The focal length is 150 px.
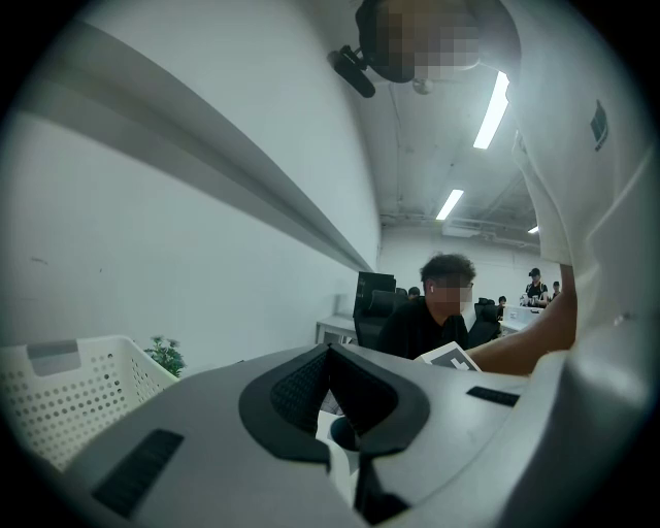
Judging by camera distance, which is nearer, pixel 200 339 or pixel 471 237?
pixel 200 339

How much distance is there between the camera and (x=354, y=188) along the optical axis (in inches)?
58.53

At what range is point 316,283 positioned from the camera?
116.7 cm

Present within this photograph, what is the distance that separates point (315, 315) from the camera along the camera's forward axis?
3.840ft

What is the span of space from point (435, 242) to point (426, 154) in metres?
3.15

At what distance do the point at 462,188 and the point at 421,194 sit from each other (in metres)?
0.98

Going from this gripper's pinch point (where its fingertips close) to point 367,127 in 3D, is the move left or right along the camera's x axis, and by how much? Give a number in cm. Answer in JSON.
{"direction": "right", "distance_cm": 51.1}

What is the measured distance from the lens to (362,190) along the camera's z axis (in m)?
1.87

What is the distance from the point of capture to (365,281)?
1510 mm

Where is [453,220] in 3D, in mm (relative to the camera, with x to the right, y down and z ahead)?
(3625, -1260, 3884)

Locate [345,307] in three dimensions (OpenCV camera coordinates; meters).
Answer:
(0.195, 0.620, 2.067)

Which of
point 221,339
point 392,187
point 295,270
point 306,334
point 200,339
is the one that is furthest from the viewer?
point 392,187

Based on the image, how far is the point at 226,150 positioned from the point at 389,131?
2.44m

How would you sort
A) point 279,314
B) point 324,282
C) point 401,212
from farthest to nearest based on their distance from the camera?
point 401,212, point 324,282, point 279,314

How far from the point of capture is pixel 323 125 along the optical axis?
769 millimetres

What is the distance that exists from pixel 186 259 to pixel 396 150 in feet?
9.71

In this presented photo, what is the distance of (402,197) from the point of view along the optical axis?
11.385 ft

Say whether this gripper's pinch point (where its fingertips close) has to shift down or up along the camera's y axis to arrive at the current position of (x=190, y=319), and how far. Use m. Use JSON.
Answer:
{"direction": "down", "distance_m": 0.121}

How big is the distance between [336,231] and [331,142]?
62.1cm

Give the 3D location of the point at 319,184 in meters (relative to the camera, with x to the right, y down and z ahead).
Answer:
(-0.066, -0.417, 0.777)

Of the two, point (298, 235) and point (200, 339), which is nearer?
point (200, 339)

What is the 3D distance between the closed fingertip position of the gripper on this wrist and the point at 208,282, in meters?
0.52

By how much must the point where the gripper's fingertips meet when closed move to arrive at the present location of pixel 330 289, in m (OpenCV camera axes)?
(-0.018, 0.203, 1.357)

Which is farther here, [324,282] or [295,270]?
[324,282]

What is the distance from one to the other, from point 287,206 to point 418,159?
286.2cm

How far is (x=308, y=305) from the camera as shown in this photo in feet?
3.50

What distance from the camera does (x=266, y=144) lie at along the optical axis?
410 millimetres
